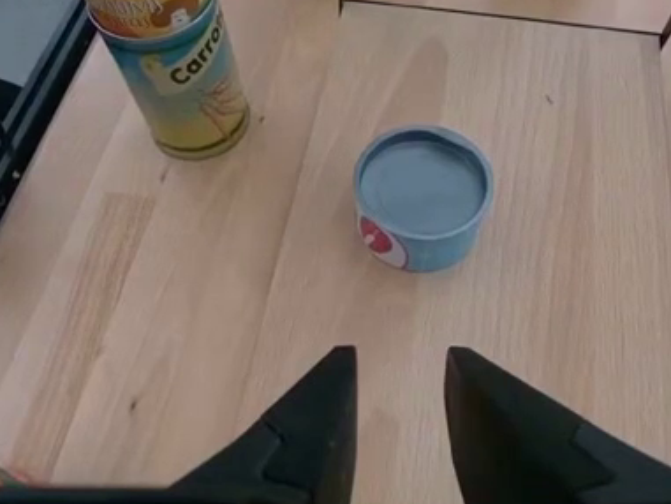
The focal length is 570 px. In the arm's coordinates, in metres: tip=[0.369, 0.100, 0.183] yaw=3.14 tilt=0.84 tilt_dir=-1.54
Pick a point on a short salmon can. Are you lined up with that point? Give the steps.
Short salmon can: at (425, 196)
Spot straight below the gripper: (389, 491)
Error right in the picture ~ 0.021 m
Error up in the picture ~ 0.128 m
Picture right, in the arm's axes = (cos(yaw), sin(yaw)) = (cos(3.14), sin(3.14)) = (-1.000, 0.002)
Picture up, in the arm's axes = (-sin(yaw), cos(yaw)) = (-0.002, -1.000)
Move = error right * picture right + error up * picture up = 0.021 * (-1.000, 0.002) + 0.128 * (-0.002, -1.000) = (-0.021, -0.128) m
New position = tip + move = (0.369, 0.100) + (-0.021, -0.128) = (0.348, -0.028) m
Distance to move = sqrt((-0.021)**2 + (-0.128)**2) = 0.130 m
Lined up (within 0.02 m)? 0.130 >= 0.02, so no
